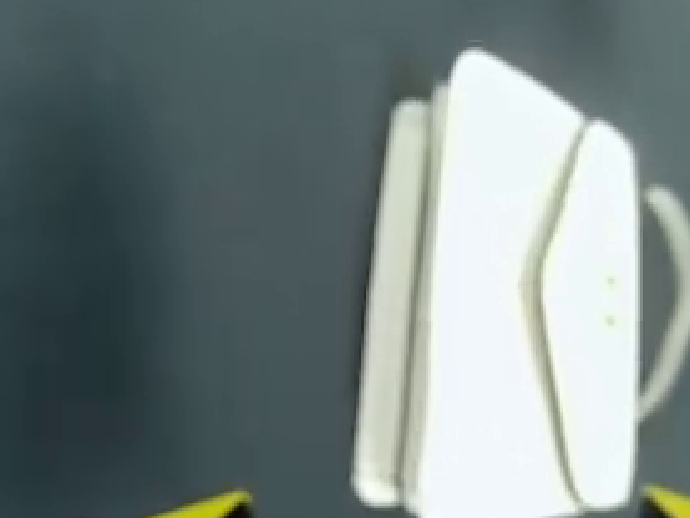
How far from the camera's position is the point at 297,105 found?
10.03 inches

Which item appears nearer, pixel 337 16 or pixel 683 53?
pixel 337 16

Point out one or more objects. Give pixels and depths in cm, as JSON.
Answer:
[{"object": "bag", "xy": [504, 322], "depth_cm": 19.9}]

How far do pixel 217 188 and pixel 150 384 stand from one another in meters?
0.090

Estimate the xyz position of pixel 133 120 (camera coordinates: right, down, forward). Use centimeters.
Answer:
(-9.9, -6.4, 22.6)

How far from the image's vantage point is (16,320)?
192 millimetres

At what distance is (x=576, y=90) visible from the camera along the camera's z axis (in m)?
0.329

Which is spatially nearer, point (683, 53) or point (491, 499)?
point (491, 499)

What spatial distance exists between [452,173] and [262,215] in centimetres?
8.7

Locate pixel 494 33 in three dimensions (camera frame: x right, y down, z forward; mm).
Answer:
(90, -147, 311)

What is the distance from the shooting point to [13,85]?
0.208m

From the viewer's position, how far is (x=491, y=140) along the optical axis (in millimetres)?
215

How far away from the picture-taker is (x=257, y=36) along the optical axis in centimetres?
25.5

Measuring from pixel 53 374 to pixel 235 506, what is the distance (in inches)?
5.39

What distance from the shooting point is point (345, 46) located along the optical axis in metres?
0.271

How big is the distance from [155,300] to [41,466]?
3.45 inches

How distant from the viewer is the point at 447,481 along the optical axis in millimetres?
176
